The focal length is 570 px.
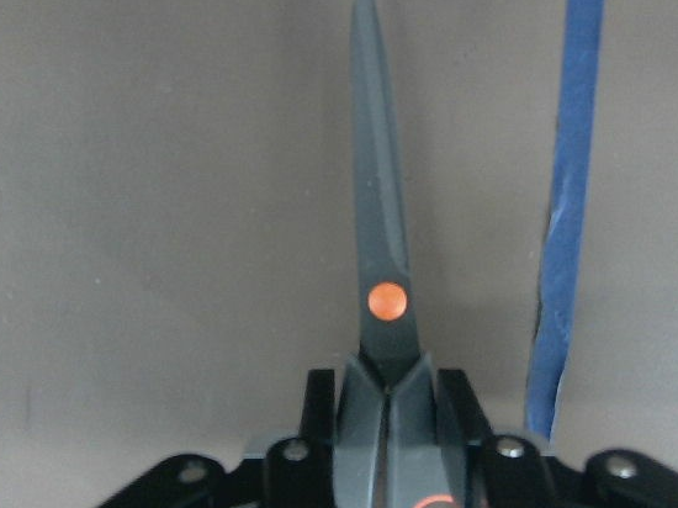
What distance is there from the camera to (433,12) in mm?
148

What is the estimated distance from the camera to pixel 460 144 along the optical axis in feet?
0.506

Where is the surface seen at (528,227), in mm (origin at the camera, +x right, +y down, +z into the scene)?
(53, -7, 159)

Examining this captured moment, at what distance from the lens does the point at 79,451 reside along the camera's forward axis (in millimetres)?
172

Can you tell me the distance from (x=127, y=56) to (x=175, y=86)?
1.5cm

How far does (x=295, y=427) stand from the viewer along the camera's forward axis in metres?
0.171

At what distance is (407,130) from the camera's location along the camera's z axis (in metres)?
0.153

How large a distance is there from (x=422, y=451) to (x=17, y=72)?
0.484 feet

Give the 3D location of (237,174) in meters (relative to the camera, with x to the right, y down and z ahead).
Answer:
(-0.028, -0.022, 0.156)

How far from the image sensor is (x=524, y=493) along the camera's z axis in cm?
9.6

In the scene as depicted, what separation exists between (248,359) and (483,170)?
0.086m

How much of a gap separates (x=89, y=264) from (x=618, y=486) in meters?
0.139

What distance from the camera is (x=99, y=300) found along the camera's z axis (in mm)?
163

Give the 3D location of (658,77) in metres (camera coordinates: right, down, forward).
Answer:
(0.086, -0.048, 0.151)

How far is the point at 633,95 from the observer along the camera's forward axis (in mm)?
152

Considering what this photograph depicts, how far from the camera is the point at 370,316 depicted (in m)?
0.156

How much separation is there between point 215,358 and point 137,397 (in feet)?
0.086

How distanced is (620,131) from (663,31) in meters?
0.028
